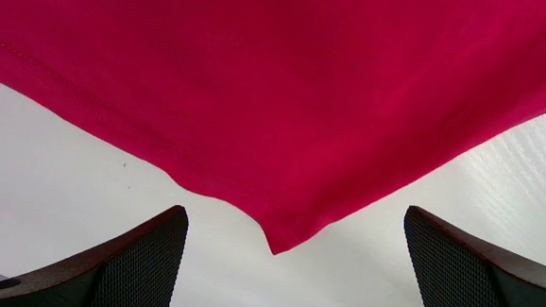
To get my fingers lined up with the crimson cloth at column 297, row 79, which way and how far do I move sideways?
0.1 cm to the right.
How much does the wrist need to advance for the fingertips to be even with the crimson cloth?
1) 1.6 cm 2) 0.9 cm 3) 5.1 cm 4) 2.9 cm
3) 5.1 cm
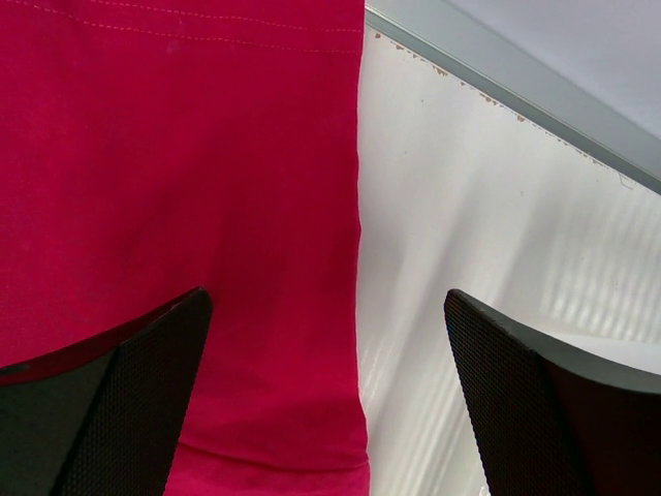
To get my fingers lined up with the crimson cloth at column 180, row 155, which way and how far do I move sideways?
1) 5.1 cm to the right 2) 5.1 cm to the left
2) 5.1 cm to the left
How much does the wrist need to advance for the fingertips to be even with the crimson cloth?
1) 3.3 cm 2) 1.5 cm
1) 3.3 cm
